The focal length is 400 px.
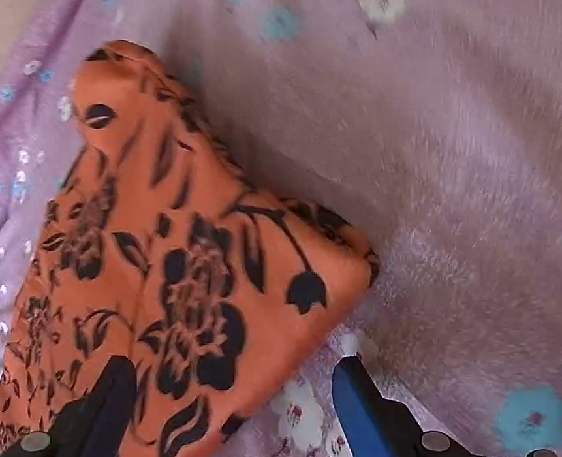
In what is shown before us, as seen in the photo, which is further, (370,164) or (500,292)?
(370,164)

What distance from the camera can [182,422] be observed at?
0.465 feet

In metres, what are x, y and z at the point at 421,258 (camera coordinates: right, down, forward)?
(0.045, 0.009, 0.122)

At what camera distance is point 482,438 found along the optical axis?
95 mm

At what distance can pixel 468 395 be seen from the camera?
10.2 cm

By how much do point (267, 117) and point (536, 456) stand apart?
0.551 ft

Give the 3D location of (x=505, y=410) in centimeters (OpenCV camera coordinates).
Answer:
(6.6, 5.0, 9.3)

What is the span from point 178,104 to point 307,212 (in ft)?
0.31

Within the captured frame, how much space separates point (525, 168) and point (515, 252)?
0.98 inches

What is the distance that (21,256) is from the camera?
45.8cm

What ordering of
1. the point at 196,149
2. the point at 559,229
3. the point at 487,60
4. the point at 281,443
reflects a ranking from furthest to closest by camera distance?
the point at 196,149 → the point at 281,443 → the point at 487,60 → the point at 559,229

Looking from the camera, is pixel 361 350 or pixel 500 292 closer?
pixel 500 292

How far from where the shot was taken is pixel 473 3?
119mm

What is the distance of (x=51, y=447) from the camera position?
2.46 inches

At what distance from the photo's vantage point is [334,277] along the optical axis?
0.11m

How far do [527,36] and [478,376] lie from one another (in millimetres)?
109

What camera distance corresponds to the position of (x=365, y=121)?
0.15 meters

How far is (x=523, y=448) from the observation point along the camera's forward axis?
0.280ft

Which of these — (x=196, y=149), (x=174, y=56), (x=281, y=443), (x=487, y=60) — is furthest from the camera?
(x=174, y=56)

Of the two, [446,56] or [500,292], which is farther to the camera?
[446,56]

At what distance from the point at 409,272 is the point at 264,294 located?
47 mm

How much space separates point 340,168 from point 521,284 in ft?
0.26

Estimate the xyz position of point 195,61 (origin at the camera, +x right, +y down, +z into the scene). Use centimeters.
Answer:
(-5.2, -10.8, 23.8)
